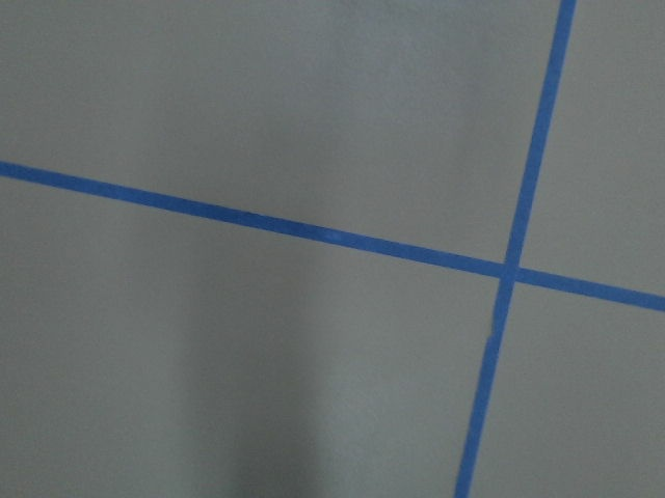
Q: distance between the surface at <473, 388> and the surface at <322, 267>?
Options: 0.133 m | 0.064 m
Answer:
0.133 m
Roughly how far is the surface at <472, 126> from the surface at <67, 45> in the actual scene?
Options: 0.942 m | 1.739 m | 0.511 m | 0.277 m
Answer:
0.277 m
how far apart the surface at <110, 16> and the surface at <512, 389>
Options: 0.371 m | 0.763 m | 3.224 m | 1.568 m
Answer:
0.371 m
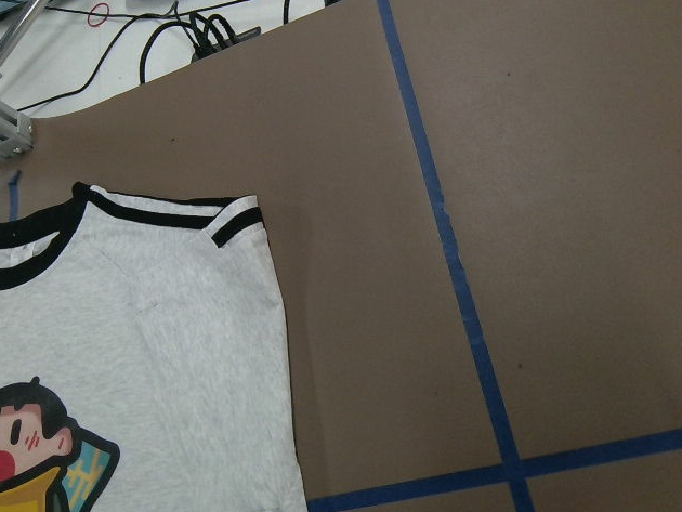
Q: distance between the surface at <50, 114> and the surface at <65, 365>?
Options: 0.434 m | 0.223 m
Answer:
0.434 m
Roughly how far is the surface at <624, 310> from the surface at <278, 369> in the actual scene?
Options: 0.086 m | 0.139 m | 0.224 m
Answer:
0.224 m
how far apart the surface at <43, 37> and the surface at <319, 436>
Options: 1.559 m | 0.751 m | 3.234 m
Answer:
0.751 m
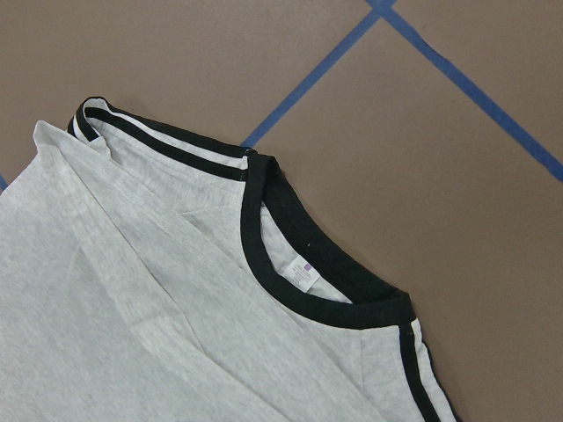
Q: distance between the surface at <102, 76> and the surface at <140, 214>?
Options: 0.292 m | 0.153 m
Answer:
0.153 m
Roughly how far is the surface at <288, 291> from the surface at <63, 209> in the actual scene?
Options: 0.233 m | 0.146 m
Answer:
0.233 m
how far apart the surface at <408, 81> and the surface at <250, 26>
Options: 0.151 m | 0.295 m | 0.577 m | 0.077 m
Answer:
0.151 m
